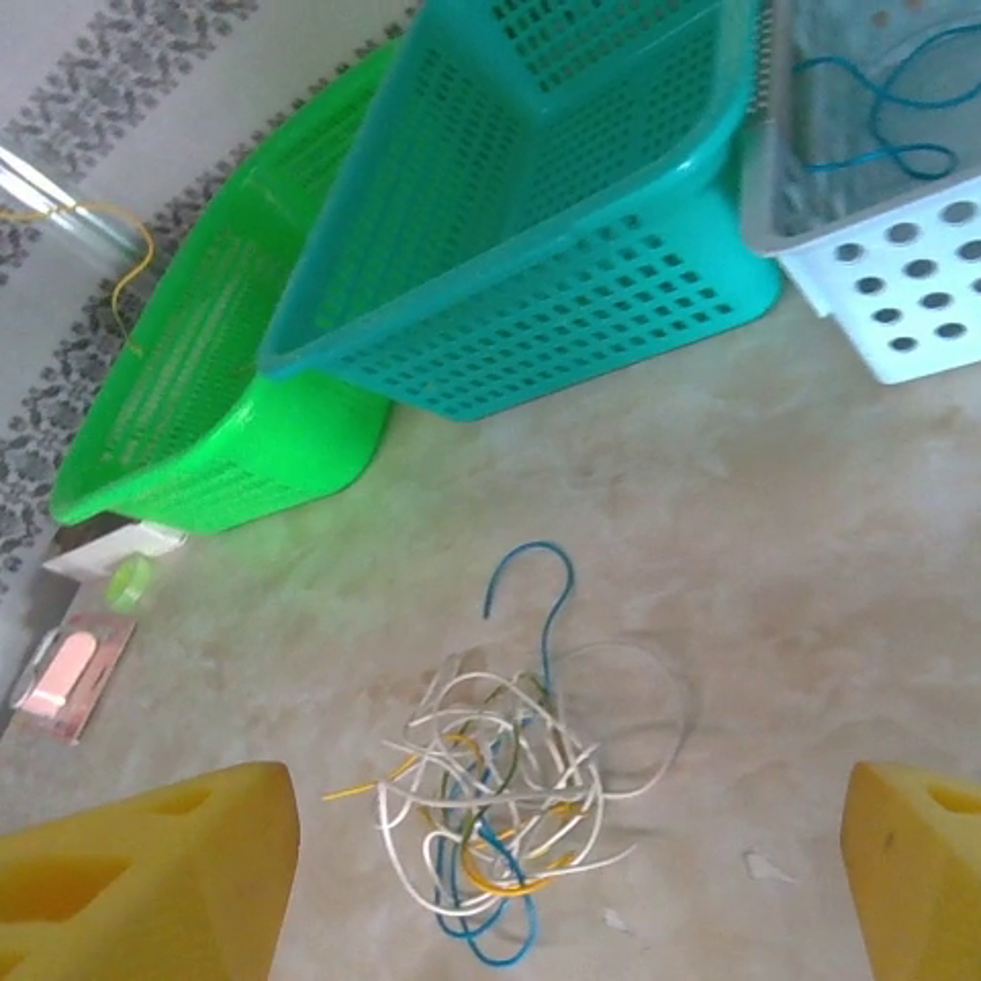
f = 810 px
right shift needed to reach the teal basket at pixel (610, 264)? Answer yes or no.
yes

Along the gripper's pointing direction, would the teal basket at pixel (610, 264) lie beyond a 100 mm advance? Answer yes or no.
yes

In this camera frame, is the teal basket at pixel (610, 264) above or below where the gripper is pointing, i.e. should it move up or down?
up

